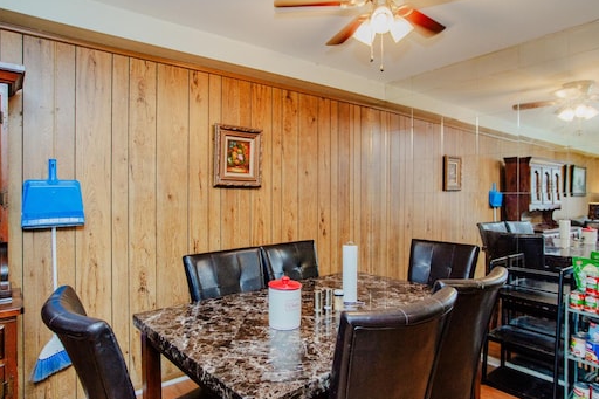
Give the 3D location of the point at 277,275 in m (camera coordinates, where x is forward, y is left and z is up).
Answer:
(2.32, 0.13, -0.47)

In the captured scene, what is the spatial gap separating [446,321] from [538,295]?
1.79 meters

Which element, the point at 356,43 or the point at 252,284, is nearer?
the point at 252,284

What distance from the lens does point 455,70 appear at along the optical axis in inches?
128

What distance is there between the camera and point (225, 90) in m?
2.85

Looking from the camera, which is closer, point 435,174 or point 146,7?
point 146,7

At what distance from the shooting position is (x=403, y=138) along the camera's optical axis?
152 inches

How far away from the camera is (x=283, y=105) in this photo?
3.20 m

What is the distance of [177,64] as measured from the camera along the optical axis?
2.60 m

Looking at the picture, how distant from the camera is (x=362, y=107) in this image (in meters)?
3.80

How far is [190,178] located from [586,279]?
2.56m

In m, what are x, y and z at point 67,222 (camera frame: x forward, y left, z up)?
(2.08, 1.30, -0.13)

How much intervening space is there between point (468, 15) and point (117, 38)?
7.05 feet

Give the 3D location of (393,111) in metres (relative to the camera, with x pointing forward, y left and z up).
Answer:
(3.92, -0.96, 0.90)

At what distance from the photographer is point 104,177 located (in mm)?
2315

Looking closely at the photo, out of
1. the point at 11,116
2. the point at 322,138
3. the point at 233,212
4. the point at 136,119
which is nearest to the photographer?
the point at 11,116

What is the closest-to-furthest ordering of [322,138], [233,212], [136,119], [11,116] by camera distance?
[11,116] < [136,119] < [233,212] < [322,138]

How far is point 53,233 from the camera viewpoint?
82.8 inches

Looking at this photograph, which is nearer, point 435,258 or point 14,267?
point 14,267

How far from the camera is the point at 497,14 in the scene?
7.83ft

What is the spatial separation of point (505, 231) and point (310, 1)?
2.22 m

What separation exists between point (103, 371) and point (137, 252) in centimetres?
164

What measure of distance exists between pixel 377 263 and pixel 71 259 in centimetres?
267
